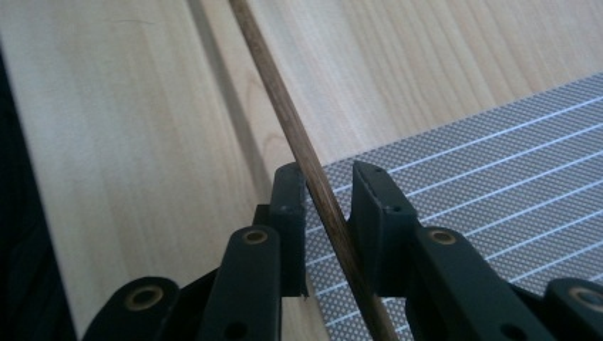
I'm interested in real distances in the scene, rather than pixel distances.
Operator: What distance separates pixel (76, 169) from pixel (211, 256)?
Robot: Approx. 2.7 inches.
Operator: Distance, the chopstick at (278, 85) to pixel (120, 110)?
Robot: Approx. 2.8 inches.
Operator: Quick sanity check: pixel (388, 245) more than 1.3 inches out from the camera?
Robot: Yes.
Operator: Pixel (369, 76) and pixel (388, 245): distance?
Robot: Approx. 3.9 inches.
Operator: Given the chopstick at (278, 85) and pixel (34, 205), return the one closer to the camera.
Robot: The chopstick at (278, 85).
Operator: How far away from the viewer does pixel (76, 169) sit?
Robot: Approx. 5.1 inches.
